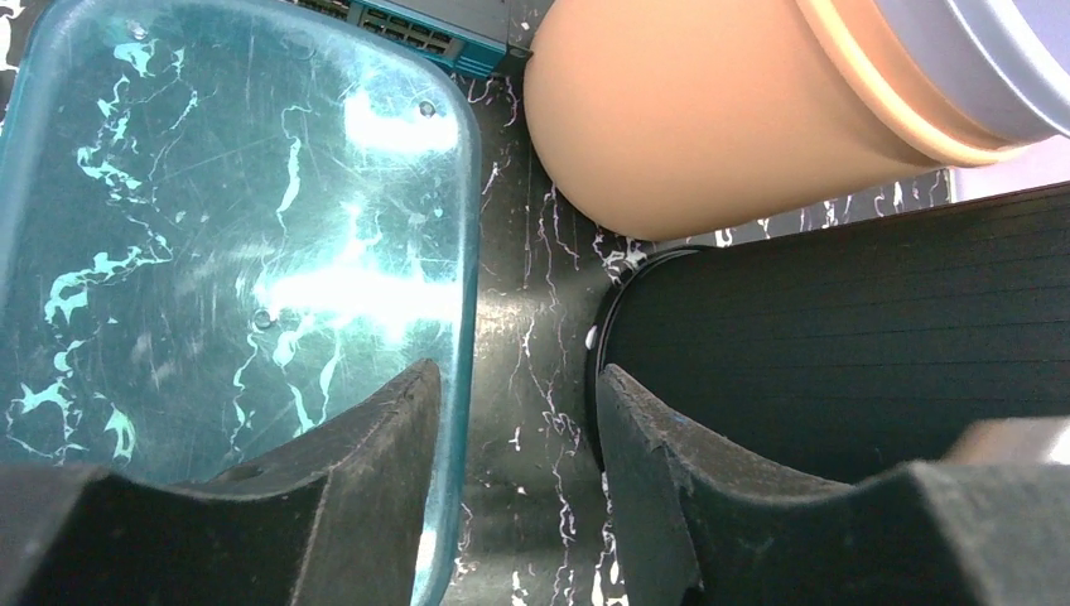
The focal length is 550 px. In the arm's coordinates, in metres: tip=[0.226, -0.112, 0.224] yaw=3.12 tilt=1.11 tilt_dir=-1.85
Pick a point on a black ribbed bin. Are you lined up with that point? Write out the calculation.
Black ribbed bin: pixel (837, 341)
Where the gripper would land if lowered vertically: (362, 388)
Offset right in the picture: about 0.184 m
Offset up in the picture: about 0.021 m
Picture right, in the arm's axes = (cos(yaw), sin(yaw)) = (cos(3.12), sin(3.12)) = (-1.000, 0.022)
Picture up, in the arm's axes = (-sin(yaw), cos(yaw)) = (-0.022, -1.000)
Move = offset right * picture right + offset up * picture up = 0.184 * (-1.000, 0.022) + 0.021 * (-0.022, -1.000) = (-0.184, -0.017) m
Goal = tip + move = (0.226, -0.112) + (-0.184, -0.017) = (0.042, -0.129) m
Length of the move = sqrt((-0.184)^2 + (-0.017)^2) = 0.185 m
Lined up (within 0.02 m)? 0.185 >= 0.02, so no
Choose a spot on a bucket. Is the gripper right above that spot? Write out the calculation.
Bucket: pixel (729, 110)
Where the gripper would land if lowered vertically: (362, 388)
Offset right in the picture: about 0.128 m
Offset up in the picture: about 0.130 m
Picture right, in the arm's axes = (cos(yaw), sin(yaw)) = (cos(3.12), sin(3.12)) = (-1.000, 0.022)
Picture up, in the arm's axes = (-sin(yaw), cos(yaw)) = (-0.022, -1.000)
Move = offset right * picture right + offset up * picture up = 0.128 * (-1.000, 0.022) + 0.130 * (-0.022, -1.000) = (-0.131, -0.127) m
Goal = tip + move = (0.226, -0.112) + (-0.131, -0.127) = (0.095, -0.239) m
Length of the move = sqrt((-0.131)^2 + (-0.127)^2) = 0.182 m
Lined up (within 0.02 m)? 0.182 >= 0.02, so no
